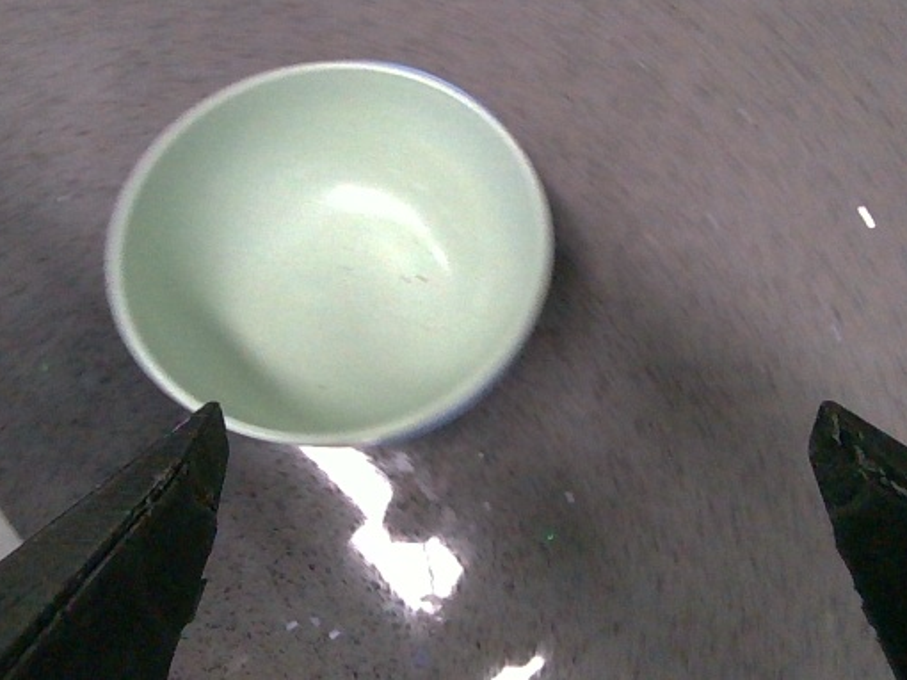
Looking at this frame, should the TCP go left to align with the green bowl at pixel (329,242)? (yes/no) yes
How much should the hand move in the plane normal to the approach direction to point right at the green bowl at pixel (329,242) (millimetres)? left: 54 mm / down: 61 mm
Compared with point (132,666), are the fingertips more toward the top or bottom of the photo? top
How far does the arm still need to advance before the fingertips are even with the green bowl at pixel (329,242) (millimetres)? 164 mm
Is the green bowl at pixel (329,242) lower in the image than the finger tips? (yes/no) no
